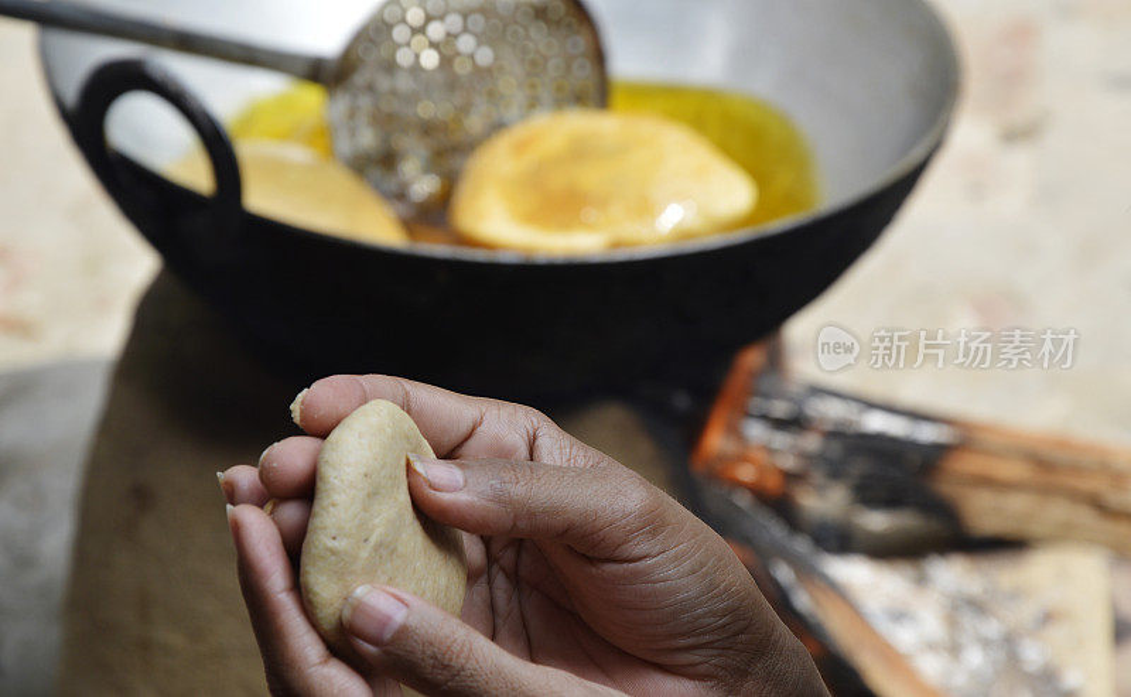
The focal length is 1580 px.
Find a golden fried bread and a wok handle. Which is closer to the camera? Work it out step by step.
Golden fried bread: at (598, 185), depth ≈ 70.3 cm
Wok handle: at (195, 116), depth ≈ 56.8 cm
Compare the depths: 56.8 < 70.3
Answer: wok handle
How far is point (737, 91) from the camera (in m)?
0.86
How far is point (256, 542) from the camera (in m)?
0.37
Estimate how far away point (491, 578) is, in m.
0.42
